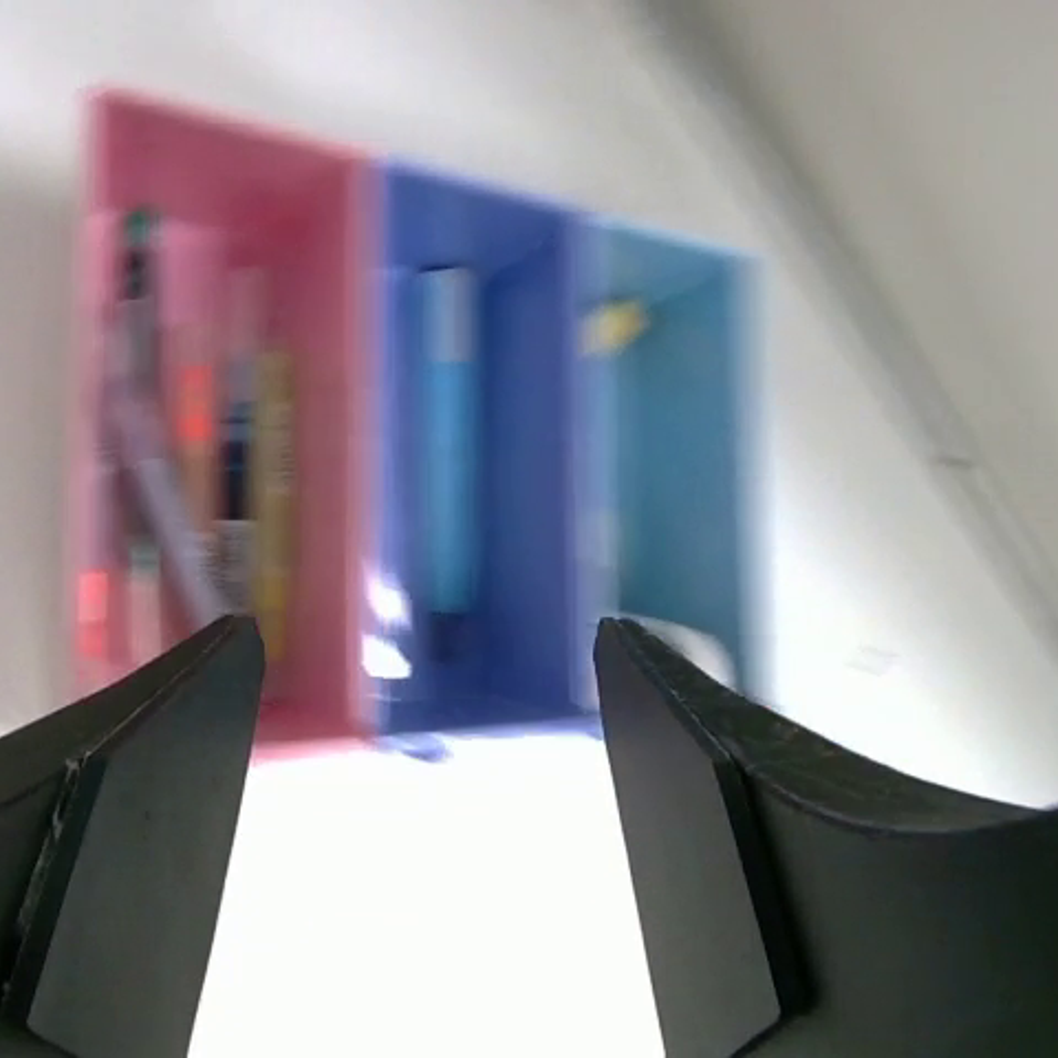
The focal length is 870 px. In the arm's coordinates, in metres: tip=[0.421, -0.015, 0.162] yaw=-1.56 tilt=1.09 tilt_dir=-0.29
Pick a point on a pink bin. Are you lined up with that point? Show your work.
Pink bin: pixel (245, 197)
Where the gripper would land if lowered vertically: (211, 641)
Offset right in the picture ≈ -0.004 m
Offset up in the picture ≈ 0.134 m
Picture right, in the arm's axes = (cos(yaw), sin(yaw)) = (cos(-1.56), sin(-1.56)) = (0.011, -1.000)
Picture up, in the arm's axes = (-sin(yaw), cos(yaw)) = (1.000, 0.011)
Move = offset right × picture right + offset up × picture up = -0.004 × (0.011, -1.000) + 0.134 × (1.000, 0.011) = (0.134, 0.005) m
Target = tip + move = (0.421, -0.015) + (0.134, 0.005) = (0.555, -0.010) m
Length of the move = √(0.134² + 0.005²) = 0.134 m
Lined up (within 0.02 m)? 0.134 ≥ 0.02, so no
